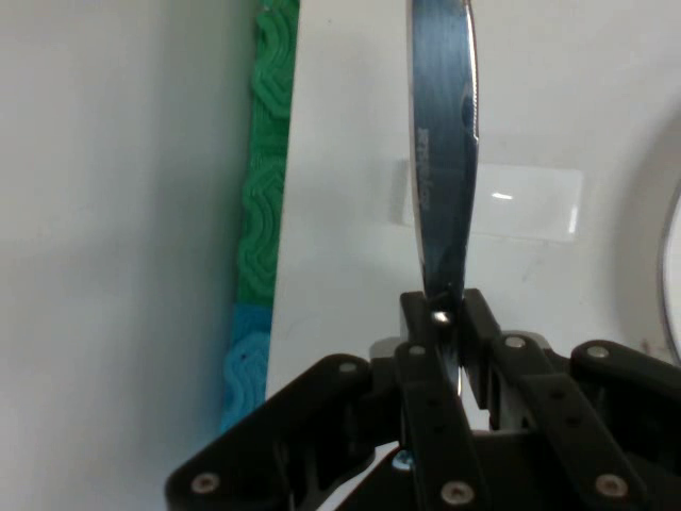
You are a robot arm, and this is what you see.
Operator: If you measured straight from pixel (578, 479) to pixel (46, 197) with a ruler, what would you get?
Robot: ~37.5 cm.
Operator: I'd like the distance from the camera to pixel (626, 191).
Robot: ~27.6 cm.
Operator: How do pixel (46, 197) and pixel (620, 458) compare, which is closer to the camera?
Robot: Pixel (620, 458).
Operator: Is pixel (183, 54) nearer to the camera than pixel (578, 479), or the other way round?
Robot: Pixel (578, 479).
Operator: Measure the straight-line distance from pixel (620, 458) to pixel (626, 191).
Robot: ~20.1 cm.
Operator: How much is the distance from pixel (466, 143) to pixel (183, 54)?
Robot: ~39.0 cm.
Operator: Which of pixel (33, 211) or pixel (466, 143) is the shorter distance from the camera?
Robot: Pixel (466, 143).
